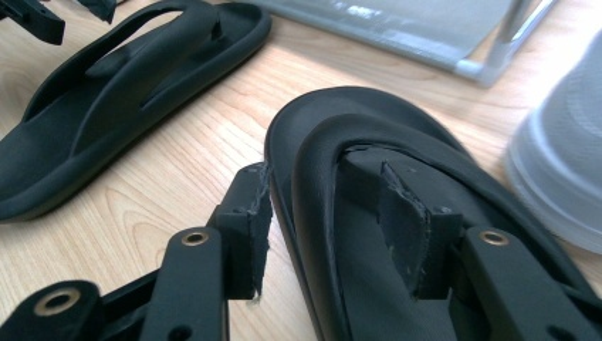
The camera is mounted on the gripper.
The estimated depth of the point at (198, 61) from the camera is 26.0 cm.
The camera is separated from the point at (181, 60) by 23.8 cm.
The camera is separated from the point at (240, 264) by 7.6 cm.
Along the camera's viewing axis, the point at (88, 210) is 21.8 cm out.
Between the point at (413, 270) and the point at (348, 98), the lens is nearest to the point at (413, 270).
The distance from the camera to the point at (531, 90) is 21.2 cm.
